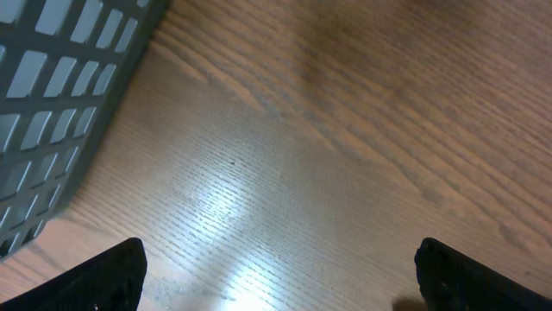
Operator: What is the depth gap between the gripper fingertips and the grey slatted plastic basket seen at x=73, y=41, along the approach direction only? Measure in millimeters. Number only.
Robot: 94
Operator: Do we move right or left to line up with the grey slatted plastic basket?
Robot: left
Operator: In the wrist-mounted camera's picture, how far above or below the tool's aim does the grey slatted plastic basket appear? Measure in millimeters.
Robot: up 62
